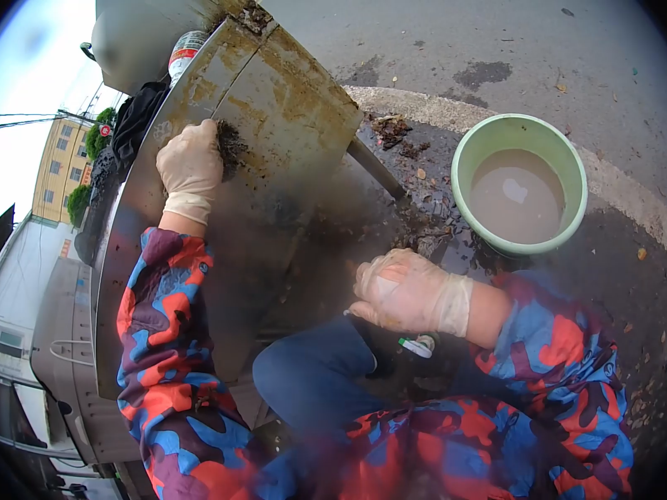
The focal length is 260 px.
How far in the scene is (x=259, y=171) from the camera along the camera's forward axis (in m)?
0.41

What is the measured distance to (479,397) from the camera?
257 millimetres

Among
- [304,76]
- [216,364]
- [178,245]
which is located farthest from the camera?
[216,364]

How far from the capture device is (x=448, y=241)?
76.2 cm

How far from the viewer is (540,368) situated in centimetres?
16.5

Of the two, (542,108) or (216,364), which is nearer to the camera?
(216,364)

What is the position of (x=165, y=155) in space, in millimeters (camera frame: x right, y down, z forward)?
(-208, -118, 250)

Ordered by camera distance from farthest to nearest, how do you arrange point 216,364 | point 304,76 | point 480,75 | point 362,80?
point 362,80 → point 480,75 → point 216,364 → point 304,76

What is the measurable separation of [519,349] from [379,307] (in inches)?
6.02

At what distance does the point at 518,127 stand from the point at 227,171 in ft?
2.08

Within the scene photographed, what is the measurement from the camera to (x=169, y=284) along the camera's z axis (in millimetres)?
244

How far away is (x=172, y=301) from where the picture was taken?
23.0 cm

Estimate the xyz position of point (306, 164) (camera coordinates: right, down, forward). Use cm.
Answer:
(-5.2, -17.0, 48.2)

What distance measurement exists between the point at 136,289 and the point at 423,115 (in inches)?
42.03

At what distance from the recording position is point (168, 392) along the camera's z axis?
176mm

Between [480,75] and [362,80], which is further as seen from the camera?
[362,80]

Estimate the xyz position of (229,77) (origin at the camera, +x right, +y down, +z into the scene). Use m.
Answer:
(-0.157, -0.262, 0.297)

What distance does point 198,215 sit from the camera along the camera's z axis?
0.28 metres

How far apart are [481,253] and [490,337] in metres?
0.59

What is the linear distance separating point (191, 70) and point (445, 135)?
868 mm

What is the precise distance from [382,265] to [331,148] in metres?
0.35

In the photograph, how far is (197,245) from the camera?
0.27 metres
